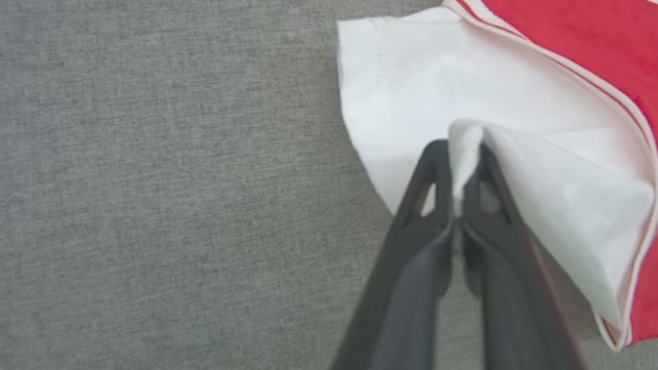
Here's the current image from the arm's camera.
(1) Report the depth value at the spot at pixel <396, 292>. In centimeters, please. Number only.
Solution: 7.0
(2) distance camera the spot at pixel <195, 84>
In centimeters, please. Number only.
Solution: 17.9
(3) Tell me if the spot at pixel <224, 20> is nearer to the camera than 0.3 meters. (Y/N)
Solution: Y.
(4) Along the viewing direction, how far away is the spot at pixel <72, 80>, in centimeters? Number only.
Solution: 17.8
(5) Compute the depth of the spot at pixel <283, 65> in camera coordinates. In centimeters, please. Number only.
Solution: 17.9
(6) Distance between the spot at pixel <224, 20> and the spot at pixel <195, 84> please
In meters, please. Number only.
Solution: 0.026
